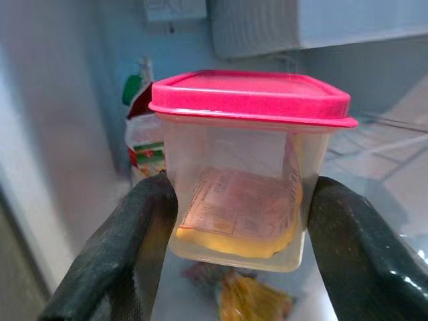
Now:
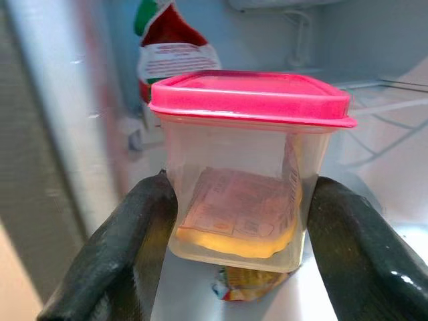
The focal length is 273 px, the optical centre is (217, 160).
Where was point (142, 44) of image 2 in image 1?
[129, 116]
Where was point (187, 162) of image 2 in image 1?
moved
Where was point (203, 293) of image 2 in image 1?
out of view
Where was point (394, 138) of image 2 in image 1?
[385, 171]
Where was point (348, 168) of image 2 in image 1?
hidden
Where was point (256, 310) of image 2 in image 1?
out of view
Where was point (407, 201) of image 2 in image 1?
[406, 234]
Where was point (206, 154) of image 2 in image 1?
moved
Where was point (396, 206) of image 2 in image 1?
hidden
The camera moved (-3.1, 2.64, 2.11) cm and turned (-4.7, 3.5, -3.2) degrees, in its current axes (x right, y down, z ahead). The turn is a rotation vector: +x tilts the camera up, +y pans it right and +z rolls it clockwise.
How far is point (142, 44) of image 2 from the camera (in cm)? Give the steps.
In image 1: (129, 116)
Lens distortion: small
Without the rotation = (129, 116) rotated by (4.7, -3.5, 3.2) degrees = (112, 86)
Shift in y = 86 - 44 = 42 px
Pixels from centre = 86 - 160 = -74 px
Depth = (focal length · move down - pixels from centre · move ahead) / shift = (273 · 2.64 - (-74) · 2.11) / 42 = (720.72 - (-156.14)) / 42 = 876.86 / 42 = 20.9 cm
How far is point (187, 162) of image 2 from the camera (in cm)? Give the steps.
In image 1: it moved, so can't triangulate
Depth by eye ≈ 9.4 cm
